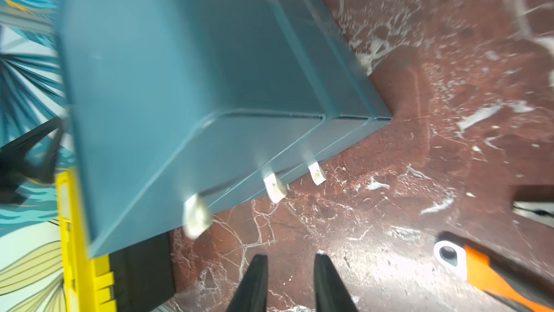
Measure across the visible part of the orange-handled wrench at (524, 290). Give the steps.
True span ≈ 2.6 cm
Edge pixels: (514, 309), (531, 280)
Apparent span = √((531 - 514)² + (309 - 280)²) = 34 px
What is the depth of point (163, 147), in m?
0.094
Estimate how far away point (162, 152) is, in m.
0.095
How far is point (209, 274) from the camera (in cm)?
48.0
